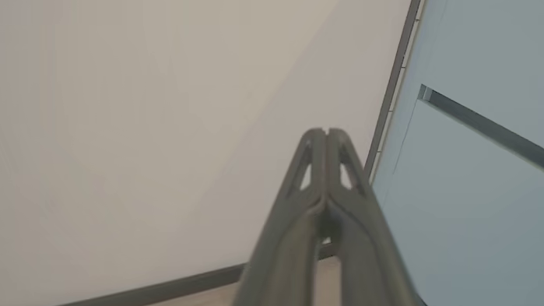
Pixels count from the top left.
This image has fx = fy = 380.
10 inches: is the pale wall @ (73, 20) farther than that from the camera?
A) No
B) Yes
B

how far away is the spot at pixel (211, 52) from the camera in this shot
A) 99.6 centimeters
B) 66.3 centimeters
B

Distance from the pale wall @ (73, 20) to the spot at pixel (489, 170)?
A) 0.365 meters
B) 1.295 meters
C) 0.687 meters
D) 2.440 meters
C

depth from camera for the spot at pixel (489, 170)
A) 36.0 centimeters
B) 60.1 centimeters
B

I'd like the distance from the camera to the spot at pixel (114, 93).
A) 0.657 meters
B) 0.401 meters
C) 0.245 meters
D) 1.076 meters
A

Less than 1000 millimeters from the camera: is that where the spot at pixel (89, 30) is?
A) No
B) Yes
B

